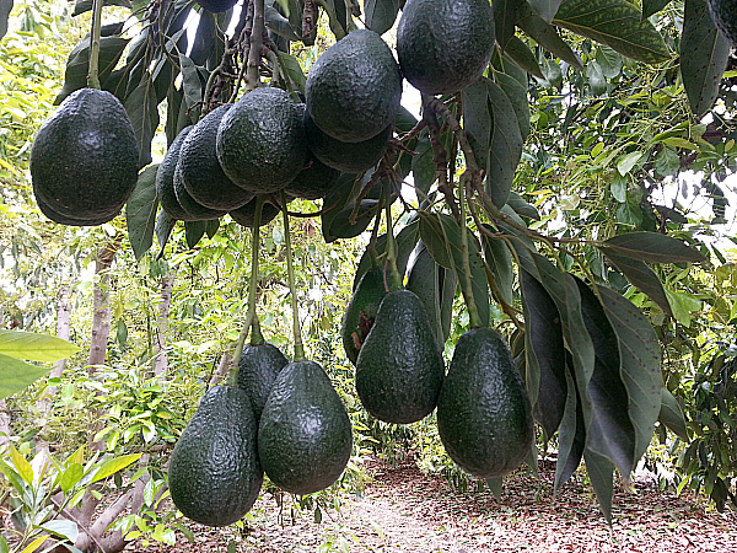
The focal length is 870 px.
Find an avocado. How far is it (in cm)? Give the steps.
Position in the image: (484, 407)
Edges: (478, 328), (490, 477)
Size in the image = sqrt((490 - 478)**2 + (477 - 328)**2) = 149 px
Real size ~ 10.0 cm
Depth = focal length * real size / size in the image = 870 * 10.0 / 149 = 58.4 cm
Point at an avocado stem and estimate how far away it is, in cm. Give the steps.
Position in the image: (251, 296)
Edges: (233, 385), (261, 196)
Size in the image = sqrt((261 - 233)**2 + (385 - 196)**2) = 191 px
Real size ~ 13.4 cm
Depth = focal length * real size / size in the image = 870 * 13.4 / 191 = 61.0 cm
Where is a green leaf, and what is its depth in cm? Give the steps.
Position in the image: (606, 390)
Edges: (581, 282), (625, 476)
Size in the image = sqrt((625 - 581)**2 + (476 - 282)**2) = 199 px
Real size ~ 13.9 cm
Depth = focal length * real size / size in the image = 870 * 13.9 / 199 = 60.8 cm
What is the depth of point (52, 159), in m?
0.58
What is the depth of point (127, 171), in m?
0.60
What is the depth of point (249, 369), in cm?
60.3
